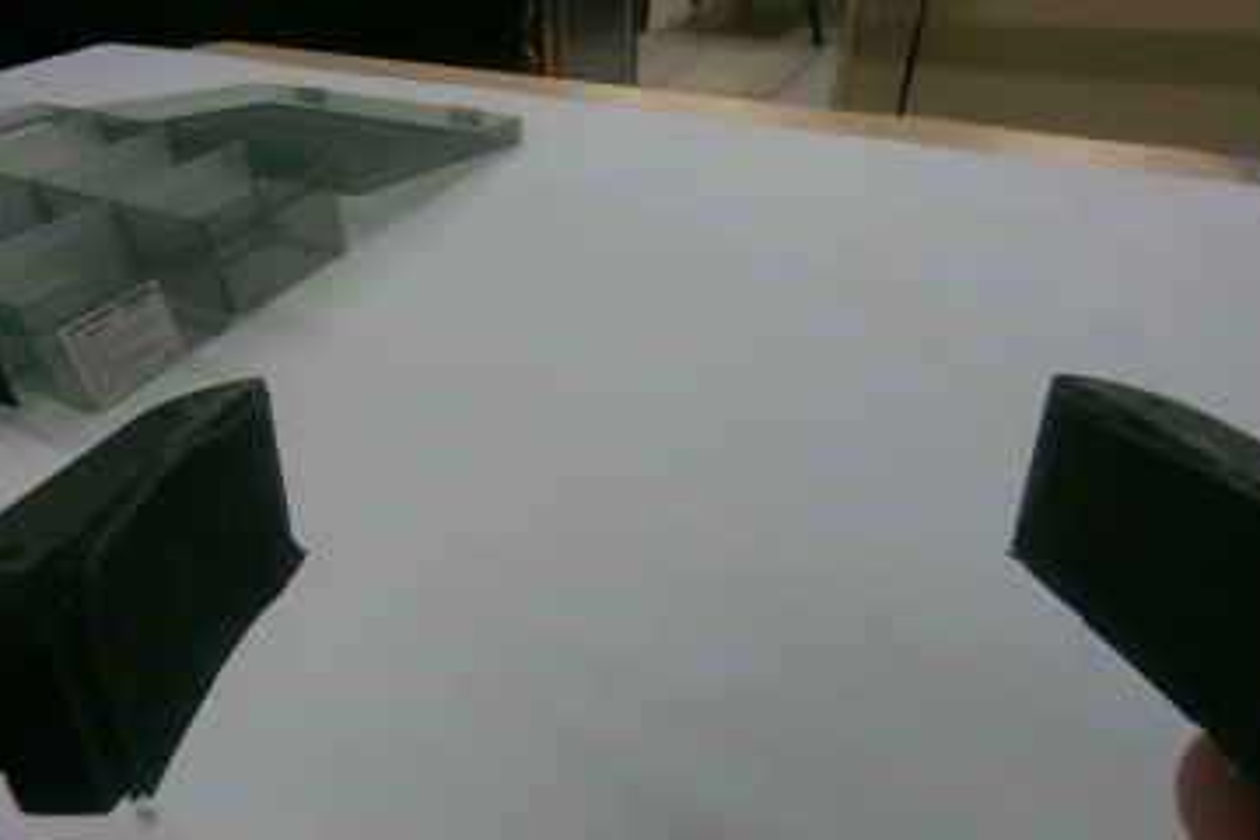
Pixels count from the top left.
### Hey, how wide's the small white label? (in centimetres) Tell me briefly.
Looks like 3 centimeters.

